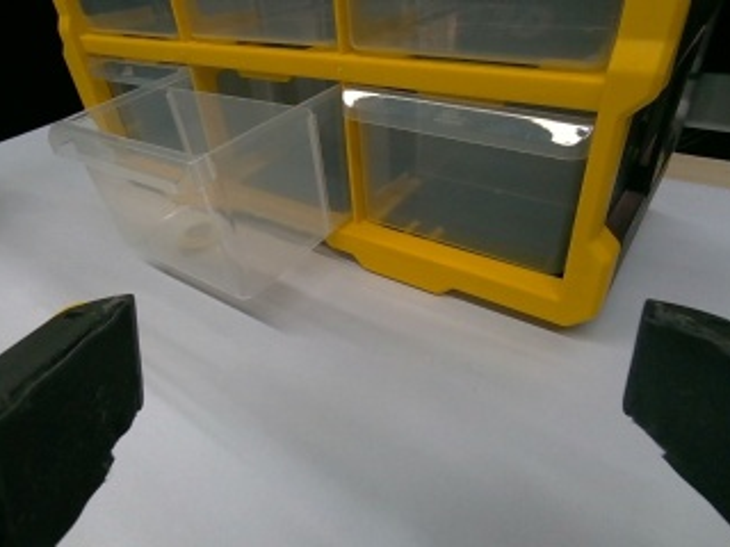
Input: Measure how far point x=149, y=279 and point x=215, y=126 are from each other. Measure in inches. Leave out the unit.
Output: 4.1
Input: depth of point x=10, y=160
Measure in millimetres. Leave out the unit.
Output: 496
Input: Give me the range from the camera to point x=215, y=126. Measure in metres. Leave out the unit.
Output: 0.290
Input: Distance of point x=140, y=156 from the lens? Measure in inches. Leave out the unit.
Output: 8.1
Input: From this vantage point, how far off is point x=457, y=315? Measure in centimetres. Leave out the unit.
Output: 26.1
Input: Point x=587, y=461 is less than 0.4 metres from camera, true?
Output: yes
